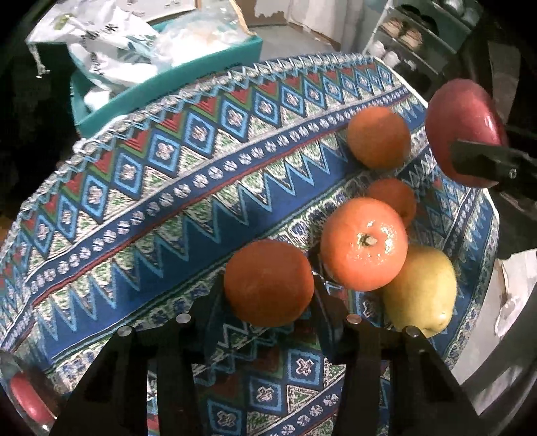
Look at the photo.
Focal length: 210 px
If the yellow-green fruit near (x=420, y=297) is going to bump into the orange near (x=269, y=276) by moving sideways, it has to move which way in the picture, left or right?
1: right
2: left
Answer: 2: left
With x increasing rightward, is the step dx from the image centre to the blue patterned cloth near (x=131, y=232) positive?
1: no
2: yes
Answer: 1: no
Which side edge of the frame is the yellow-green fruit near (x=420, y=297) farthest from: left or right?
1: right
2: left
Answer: 2: left
